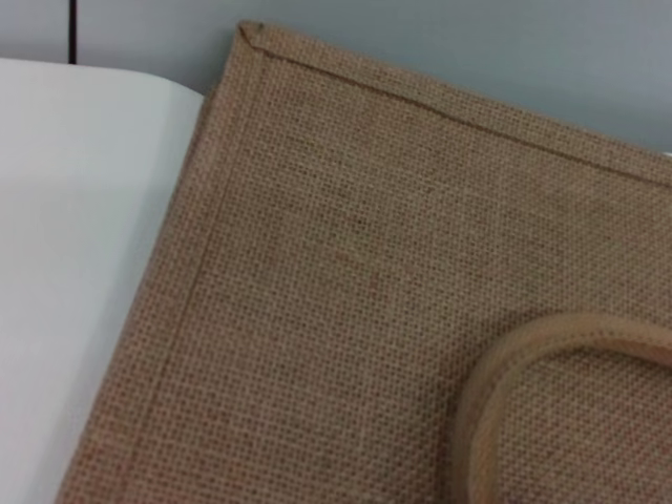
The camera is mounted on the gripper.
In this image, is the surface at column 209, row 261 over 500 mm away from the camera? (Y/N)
N.
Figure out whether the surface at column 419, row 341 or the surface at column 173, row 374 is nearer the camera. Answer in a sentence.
The surface at column 173, row 374 is nearer.
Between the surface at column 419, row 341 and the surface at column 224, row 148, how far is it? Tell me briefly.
Around 110 mm.
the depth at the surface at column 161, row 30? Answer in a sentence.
It's roughly 296 mm from the lens.
